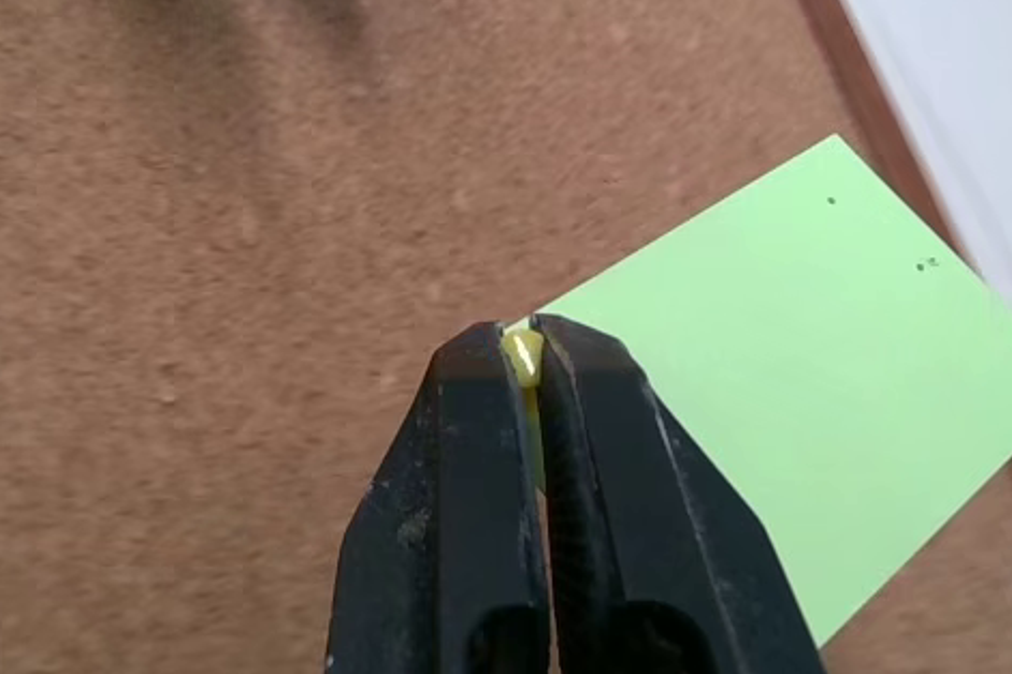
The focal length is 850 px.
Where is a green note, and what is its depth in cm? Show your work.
Location: (832, 355)
Opposite edges: (706, 210), (953, 514)
Size in pixels = √((953 - 706)² + (514 - 210)²) = 392 px
Actual size ≈ 5.2 cm
Distance = focal length × actual size / size in pixels = 850 × 5.2 / 392 = 11.3 cm
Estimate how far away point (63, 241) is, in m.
0.156
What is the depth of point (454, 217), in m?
0.190
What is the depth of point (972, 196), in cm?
26.4
